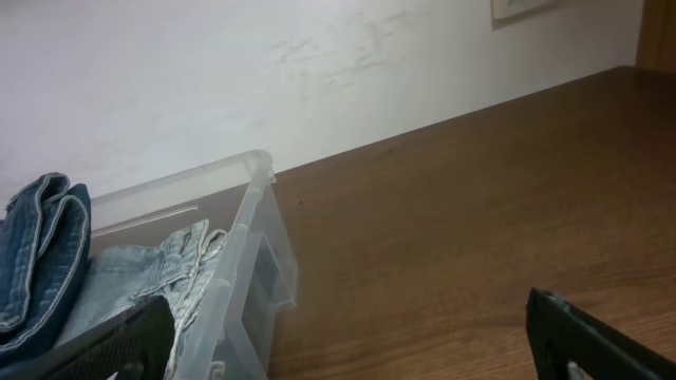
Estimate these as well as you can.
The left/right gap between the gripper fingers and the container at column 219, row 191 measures 121 mm to the left.
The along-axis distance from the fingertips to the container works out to 249 mm.
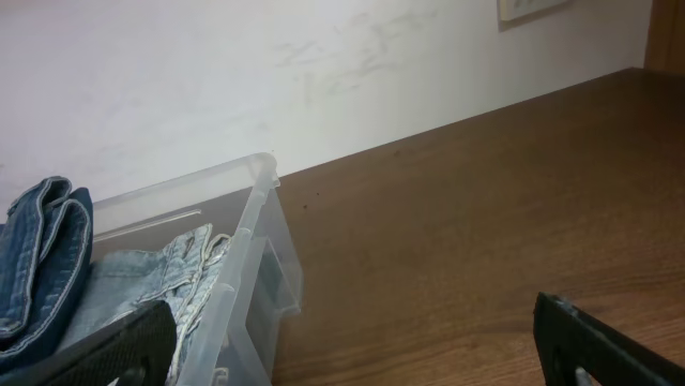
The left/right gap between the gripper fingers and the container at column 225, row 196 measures 116 mm to the left.
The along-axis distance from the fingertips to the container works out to 241 mm.
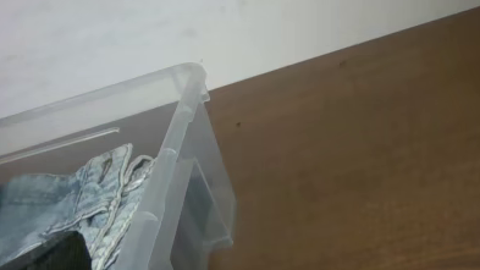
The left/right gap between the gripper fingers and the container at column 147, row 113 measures 117 mm to the left.
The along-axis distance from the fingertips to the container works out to 244 mm.
